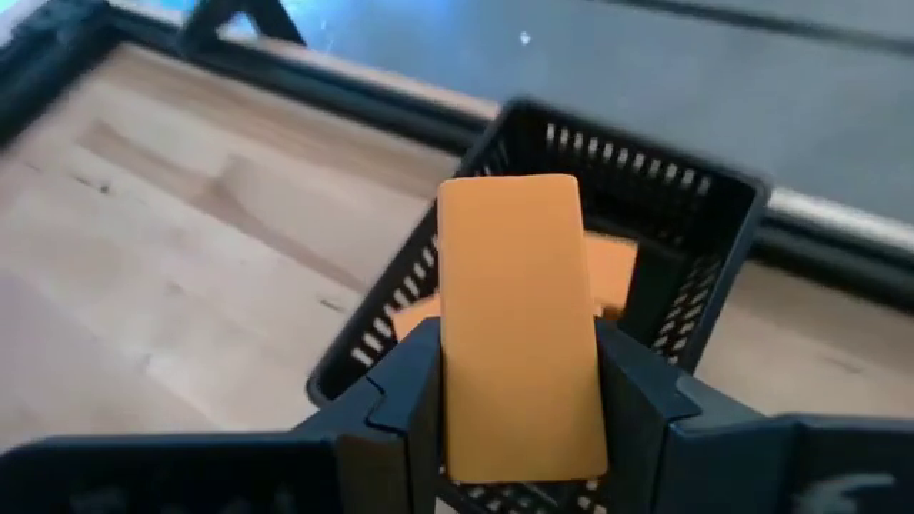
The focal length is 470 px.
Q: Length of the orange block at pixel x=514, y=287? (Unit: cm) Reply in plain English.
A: The maximum extent of the orange block at pixel x=514, y=287 is roughly 5.7 cm.
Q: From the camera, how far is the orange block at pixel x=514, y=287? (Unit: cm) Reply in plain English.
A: Relative to the camera, the orange block at pixel x=514, y=287 sits at a depth of 8.8 cm.
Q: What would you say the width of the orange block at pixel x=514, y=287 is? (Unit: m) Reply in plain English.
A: The true width of the orange block at pixel x=514, y=287 is 0.028 m.
